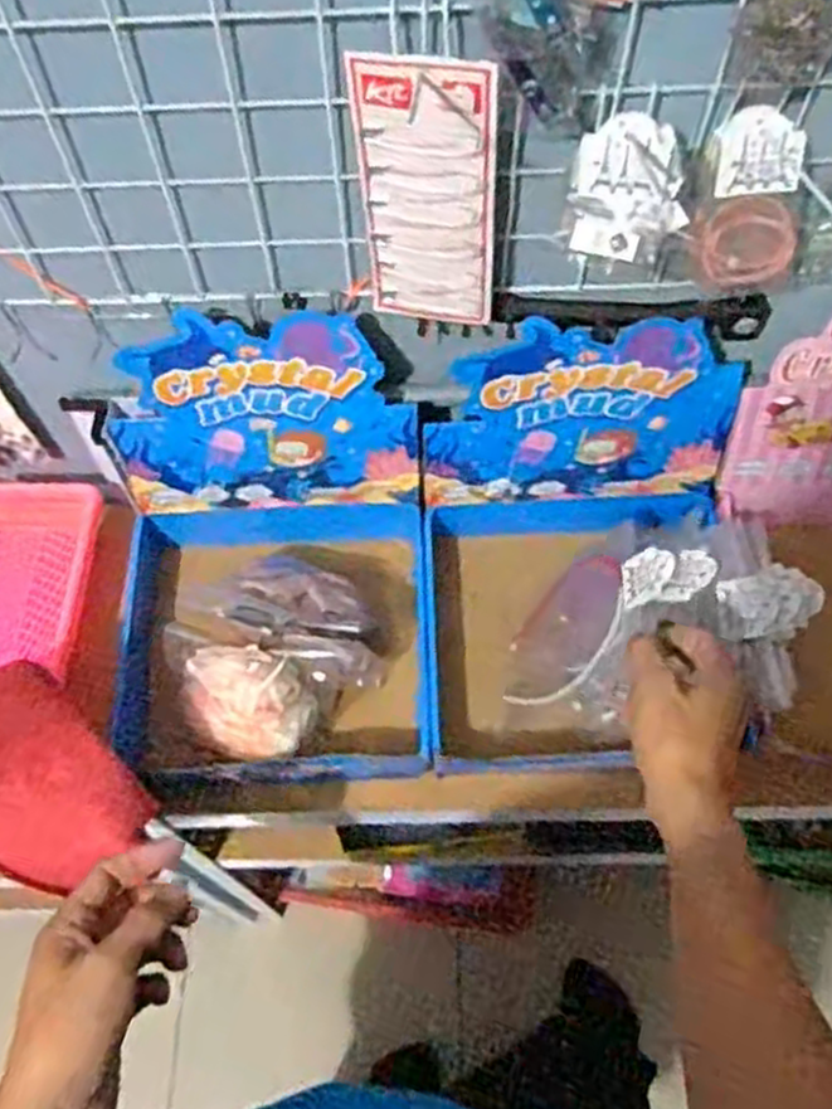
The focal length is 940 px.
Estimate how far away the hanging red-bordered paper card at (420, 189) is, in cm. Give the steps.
Opposite edges: (422, 56), (415, 320)
Actual size ≈ 16.7 cm
Size in pixels = √((422 − 415)² + (320 − 56)²) = 264 px
Depth = focal length × actual size / size in pixels = 940 × 16.7 / 264 = 59.5 cm
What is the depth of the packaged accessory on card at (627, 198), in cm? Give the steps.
Opposite edges: (627, 112), (626, 264)
Actual size ≈ 9.0 cm
Size in pixels = √((627 − 626)² + (264 − 112)²) = 152 px
Depth = focal length × actual size / size in pixels = 940 × 9.0 / 152 = 55.7 cm
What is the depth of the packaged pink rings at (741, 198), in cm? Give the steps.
Opposite edges: (754, 105), (738, 292)
Actual size ≈ 11.3 cm
Size in pixels = √((754 − 738)² + (292 − 105)²) = 188 px
Depth = focal length × actual size / size in pixels = 940 × 11.3 / 188 = 56.5 cm
